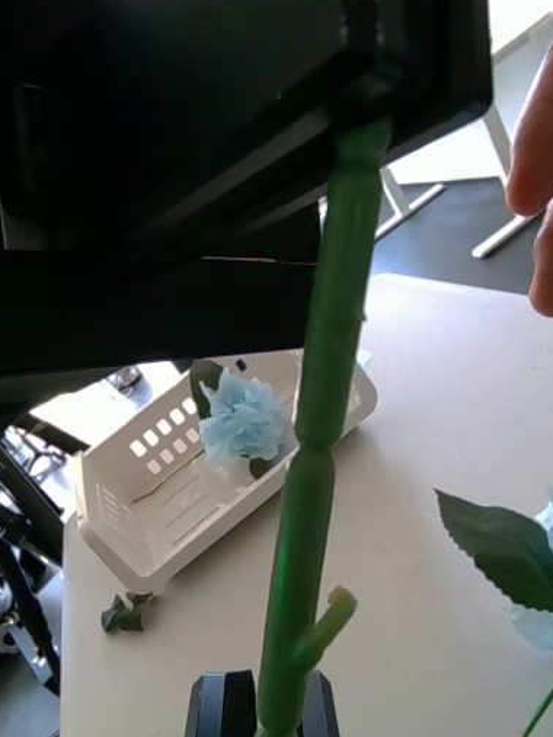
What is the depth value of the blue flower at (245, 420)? 0.693 metres
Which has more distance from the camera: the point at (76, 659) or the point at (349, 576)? the point at (76, 659)
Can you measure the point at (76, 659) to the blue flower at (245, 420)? 0.343 metres
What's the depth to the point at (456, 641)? 0.410 metres
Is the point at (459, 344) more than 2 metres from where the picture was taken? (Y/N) N
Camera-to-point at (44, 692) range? 1.863 metres
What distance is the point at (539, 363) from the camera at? 0.617 metres
